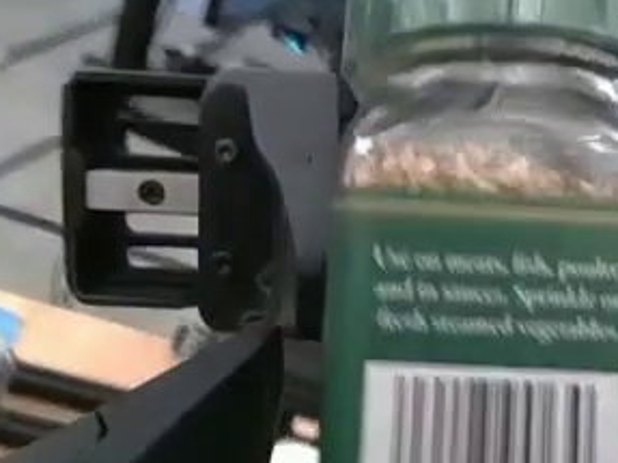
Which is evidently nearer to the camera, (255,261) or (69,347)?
(255,261)

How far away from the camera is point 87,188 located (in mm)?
174

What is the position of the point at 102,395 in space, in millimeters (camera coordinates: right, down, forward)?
(-167, 135, 613)

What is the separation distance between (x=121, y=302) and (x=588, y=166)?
134 mm

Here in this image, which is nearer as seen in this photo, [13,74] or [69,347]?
[69,347]

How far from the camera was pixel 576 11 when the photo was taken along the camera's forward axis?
81mm

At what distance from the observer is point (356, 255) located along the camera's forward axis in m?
0.08

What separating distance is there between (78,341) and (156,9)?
456mm

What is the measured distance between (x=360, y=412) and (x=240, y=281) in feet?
0.29

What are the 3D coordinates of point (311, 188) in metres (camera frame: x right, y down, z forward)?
(0.001, -0.008, 0.130)

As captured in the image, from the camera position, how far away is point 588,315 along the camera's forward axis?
0.08 m

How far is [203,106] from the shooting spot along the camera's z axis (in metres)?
0.15

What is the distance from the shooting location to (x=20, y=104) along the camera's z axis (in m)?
3.22

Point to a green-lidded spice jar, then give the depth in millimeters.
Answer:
(492,235), 79 millimeters

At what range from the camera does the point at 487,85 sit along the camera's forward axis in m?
0.08

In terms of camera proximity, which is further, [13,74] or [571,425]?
[13,74]

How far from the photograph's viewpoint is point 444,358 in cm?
7.8

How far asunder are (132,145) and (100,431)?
114 mm
